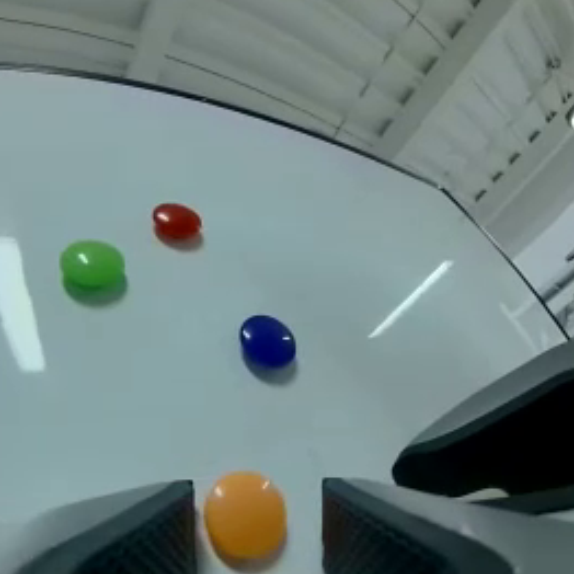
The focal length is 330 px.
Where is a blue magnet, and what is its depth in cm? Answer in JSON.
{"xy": [263, 342], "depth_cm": 14.5}
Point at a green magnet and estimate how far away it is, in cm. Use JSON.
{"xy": [93, 268], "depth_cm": 13.3}
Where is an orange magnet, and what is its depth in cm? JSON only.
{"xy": [246, 520], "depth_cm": 11.0}
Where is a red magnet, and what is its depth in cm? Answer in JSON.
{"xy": [176, 222], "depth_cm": 17.5}
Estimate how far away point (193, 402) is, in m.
0.13
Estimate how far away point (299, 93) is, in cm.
145.4
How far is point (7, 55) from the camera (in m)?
0.91
